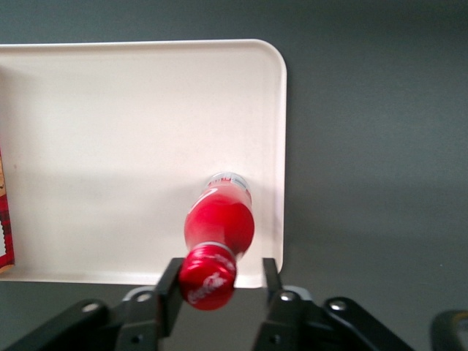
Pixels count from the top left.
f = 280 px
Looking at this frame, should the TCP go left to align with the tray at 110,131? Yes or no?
yes
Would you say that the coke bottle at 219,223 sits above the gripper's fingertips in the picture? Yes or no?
Yes.
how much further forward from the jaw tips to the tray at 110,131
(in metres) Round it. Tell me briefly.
Something like 0.17 m.
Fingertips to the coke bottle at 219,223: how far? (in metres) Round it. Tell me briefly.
About 0.03 m.
